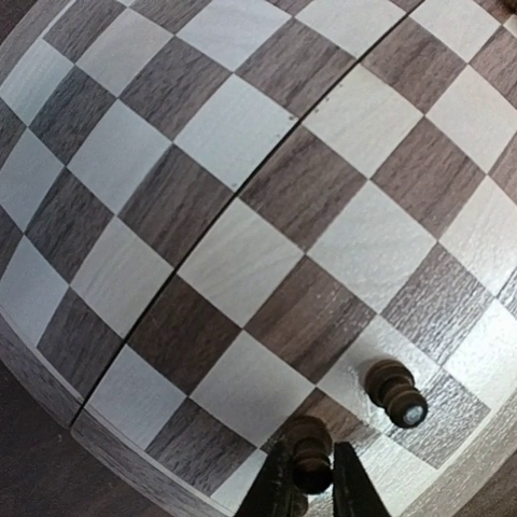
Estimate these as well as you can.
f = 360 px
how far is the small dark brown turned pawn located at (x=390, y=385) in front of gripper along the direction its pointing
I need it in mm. roughly 15 millimetres
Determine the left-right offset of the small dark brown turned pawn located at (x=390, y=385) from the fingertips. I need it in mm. right 22 millimetres
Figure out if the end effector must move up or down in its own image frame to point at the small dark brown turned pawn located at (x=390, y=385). up
